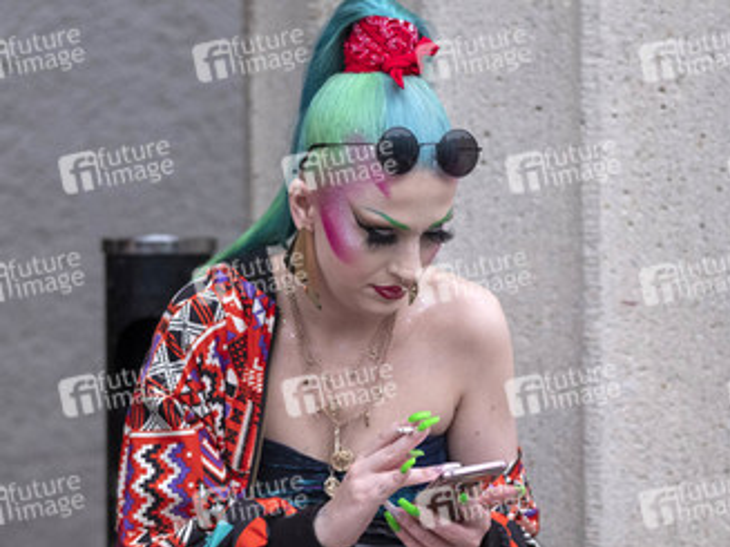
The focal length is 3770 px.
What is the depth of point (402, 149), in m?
4.034
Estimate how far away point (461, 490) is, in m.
3.942
